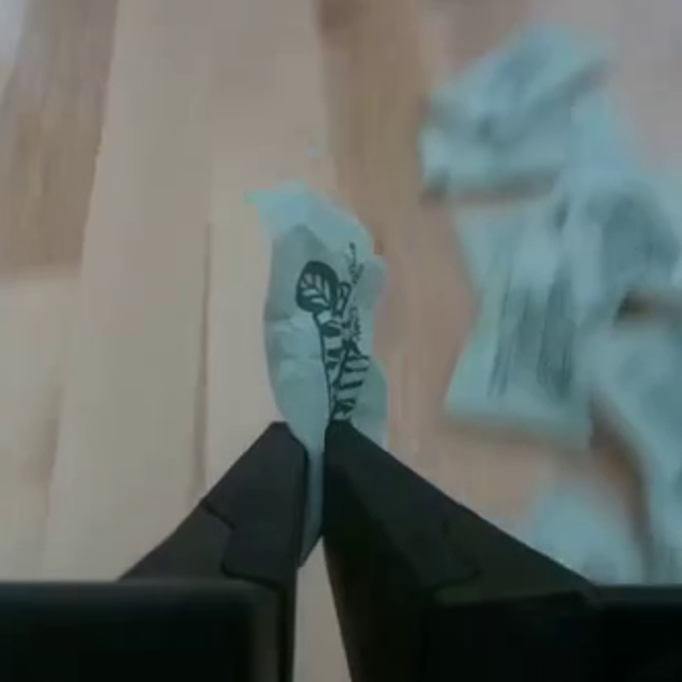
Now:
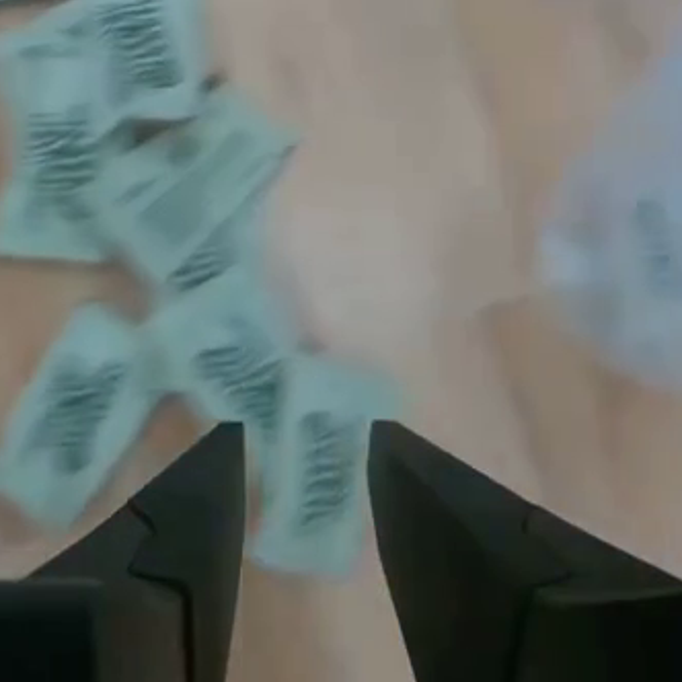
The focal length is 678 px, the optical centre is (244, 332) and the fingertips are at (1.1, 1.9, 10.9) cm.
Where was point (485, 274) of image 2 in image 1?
out of view
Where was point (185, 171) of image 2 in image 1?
out of view
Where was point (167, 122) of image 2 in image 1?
[661, 296]
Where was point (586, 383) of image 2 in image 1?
out of view
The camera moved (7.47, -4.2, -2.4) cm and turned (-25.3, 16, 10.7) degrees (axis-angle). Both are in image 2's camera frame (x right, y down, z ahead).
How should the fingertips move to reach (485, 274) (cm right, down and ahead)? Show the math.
Same point in image 1: out of view, so can't triangulate
Estimated depth ≈ 20.8 cm
Right of the camera = (x − centre x) × depth / focal length = (485 − 244) × 20.8 / 678 = 7.4 cm
Down from the camera = (y − centre y) × depth / focal length = (274 − 332) × 20.8 / 678 = -1.8 cm
From the fingertips = (right, down, depth) − fingertips = (7.4, -1.8, 20.8) − (1.1, 1.9, 10.9) = (6.3, -3.7, 9.9) cm
If I closed now, would that point be between the fingertips? no
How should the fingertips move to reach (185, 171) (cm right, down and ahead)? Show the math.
Same point in image 1: out of view, so can't triangulate
Estimated depth ≈ 20.3 cm
Right of the camera = (x − centre x) × depth / focal length = (185 − 244) × 20.3 / 678 = -1.8 cm
Down from the camera = (y − centre y) × depth / focal length = (171 − 332) × 20.3 / 678 = -4.8 cm
From the fingertips = (right, down, depth) − fingertips = (-1.8, -4.8, 20.3) − (1.1, 1.9, 10.9) = (-2.9, -6.7, 9.4) cm
If I closed now, would that point be between the fingertips? no
